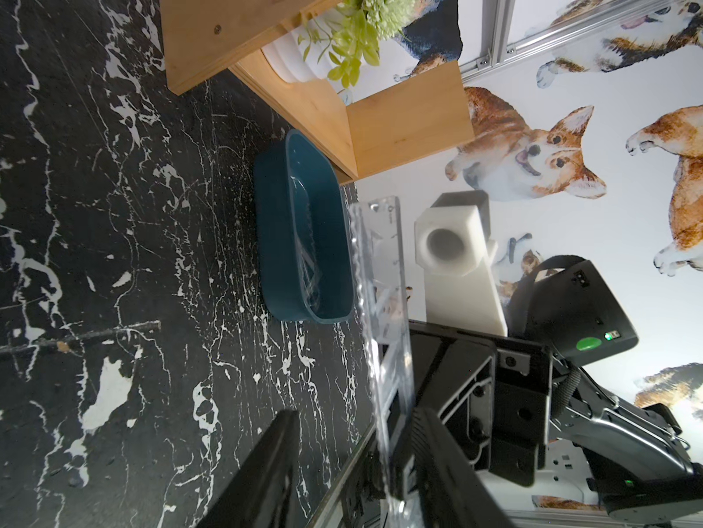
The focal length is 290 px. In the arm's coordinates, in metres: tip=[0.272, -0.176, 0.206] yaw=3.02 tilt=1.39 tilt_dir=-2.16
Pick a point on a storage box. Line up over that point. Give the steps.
Storage box: at (267, 218)
Going straight down, the gripper lands at: (20, 443)
Error right in the image ~ 0.110 m
Error up in the image ~ 0.228 m
Image right, in the arm's axes = (cos(yaw), sin(yaw)) = (cos(3.02), sin(3.02)) = (-0.993, 0.121)
Image up, in the arm's axes = (-sin(yaw), cos(yaw)) = (-0.121, -0.993)
Move = error right * image right + error up * image up = 0.110 * (-0.993, 0.121) + 0.228 * (-0.121, -0.993) = (-0.137, -0.213) m
Goal = tip + move = (0.272, -0.176) + (-0.137, -0.213) = (0.135, -0.389) m
Distance to move = sqrt((-0.137)**2 + (-0.213)**2) = 0.253 m
Lined up to begin with (within 0.02 m)? 0.253 >= 0.02, so no
